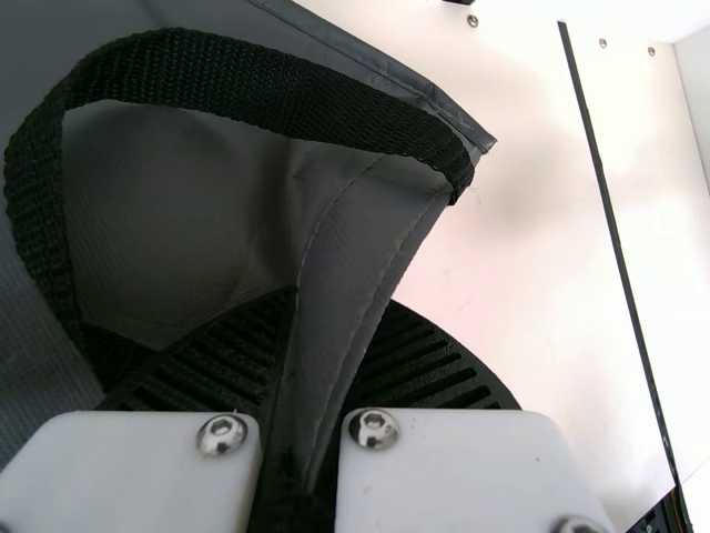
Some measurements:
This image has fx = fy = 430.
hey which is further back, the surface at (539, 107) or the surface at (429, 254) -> the surface at (539, 107)
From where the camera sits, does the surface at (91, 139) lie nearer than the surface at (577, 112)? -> yep
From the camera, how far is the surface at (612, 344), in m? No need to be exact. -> 0.50 m
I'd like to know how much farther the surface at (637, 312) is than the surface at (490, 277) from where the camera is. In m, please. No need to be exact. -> 0.12 m
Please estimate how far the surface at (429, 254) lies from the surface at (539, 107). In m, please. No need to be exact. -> 0.25 m
